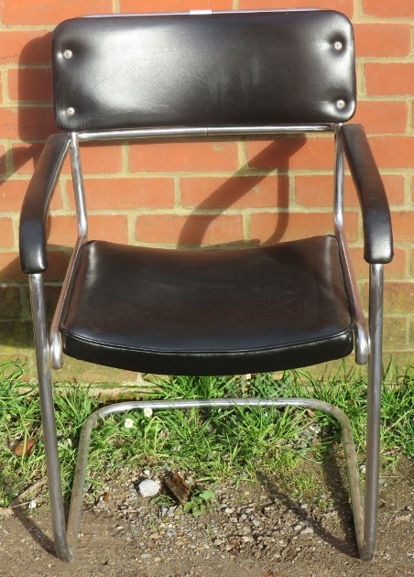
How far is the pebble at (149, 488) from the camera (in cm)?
213.3
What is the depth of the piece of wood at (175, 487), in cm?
212.3
